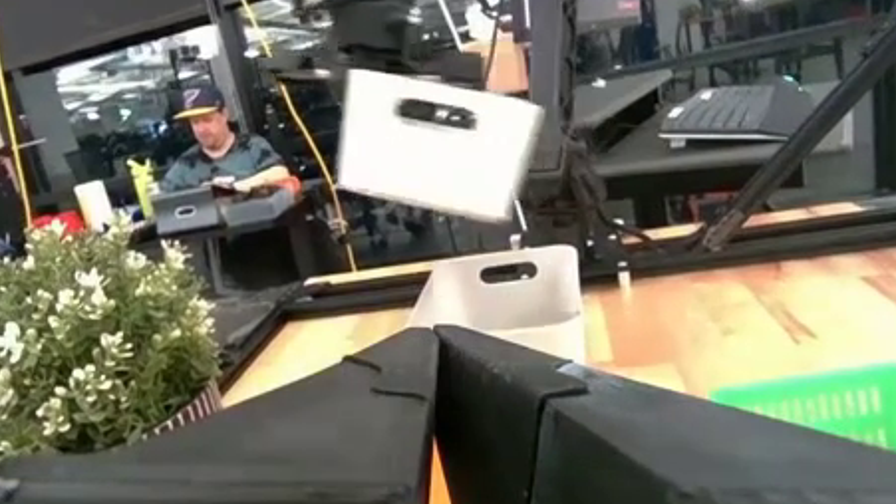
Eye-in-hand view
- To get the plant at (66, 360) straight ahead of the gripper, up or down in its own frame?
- Move the gripper down.
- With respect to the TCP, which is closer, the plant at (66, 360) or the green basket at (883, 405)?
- It's the plant.
